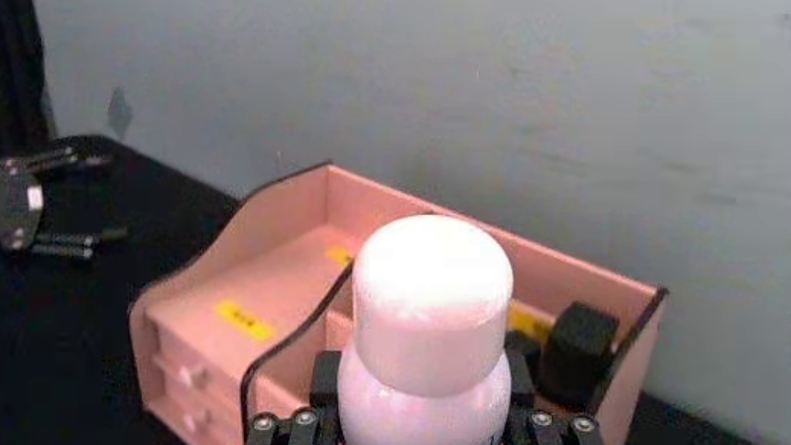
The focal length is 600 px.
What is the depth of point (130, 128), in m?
0.863
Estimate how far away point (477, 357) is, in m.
0.118
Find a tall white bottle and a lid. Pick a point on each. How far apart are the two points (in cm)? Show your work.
Tall white bottle: at (422, 381), depth ≈ 11.8 cm
Lid: at (433, 279), depth ≈ 11.4 cm
Gap in the image plane ≈ 2.1 cm
Depth gap = 11.8 − 11.4 = 0.4 cm
Total distance = √(gap in the image plane² + depth gap²) = √(2.1² + 0.4²) = 2.1 cm
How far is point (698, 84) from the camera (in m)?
0.390
